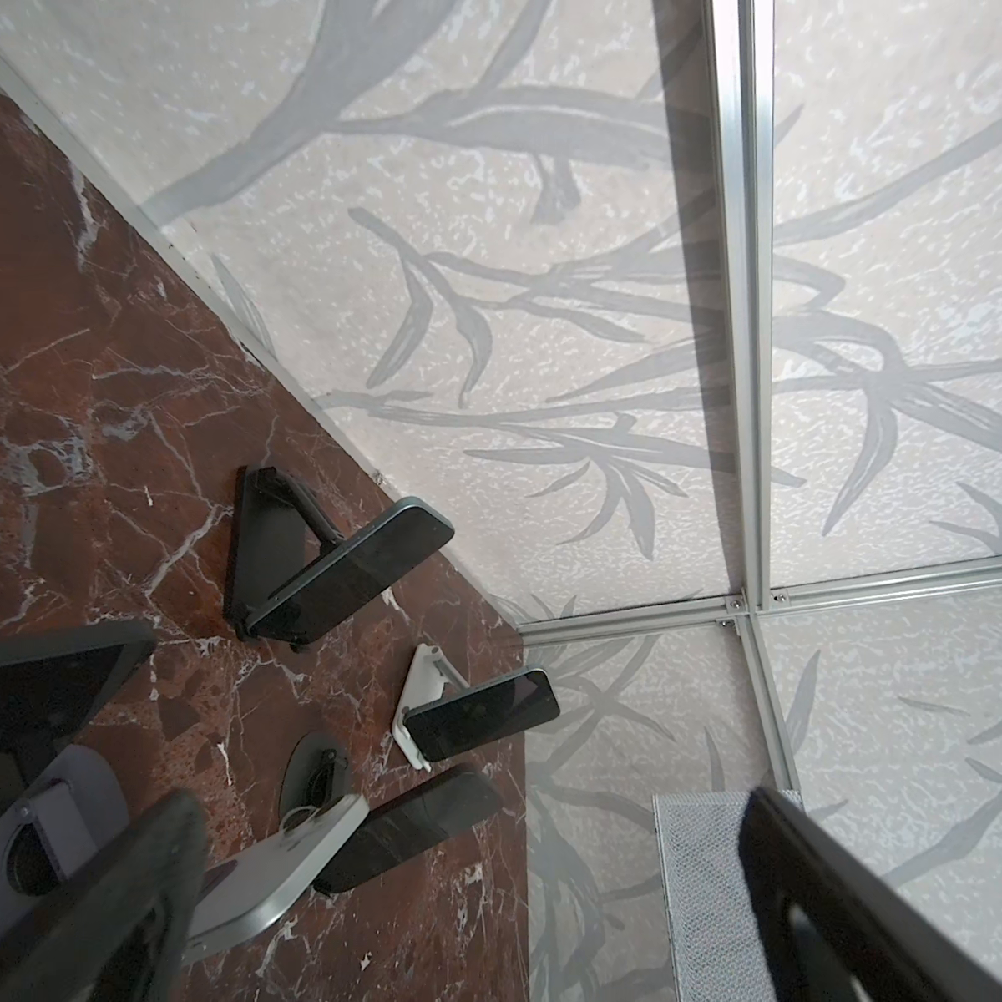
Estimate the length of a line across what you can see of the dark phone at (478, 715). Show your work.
Actual size ≈ 14.4 cm
Edge pixels: (413, 739), (551, 689)
Apparent size = √((551 - 413)² + (739 - 689)²) = 147 px
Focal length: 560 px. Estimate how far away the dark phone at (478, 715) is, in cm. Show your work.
Depth = focal length · actual size / apparent size = 560 · 14.4 / 147 = 54.9 cm
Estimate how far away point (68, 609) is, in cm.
29.7
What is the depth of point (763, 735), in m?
0.815
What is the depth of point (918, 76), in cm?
34.2
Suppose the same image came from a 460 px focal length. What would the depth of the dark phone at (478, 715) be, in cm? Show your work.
Depth = focal length · actual size / apparent size = 460 · 14.4 / 147 = 45.1 cm
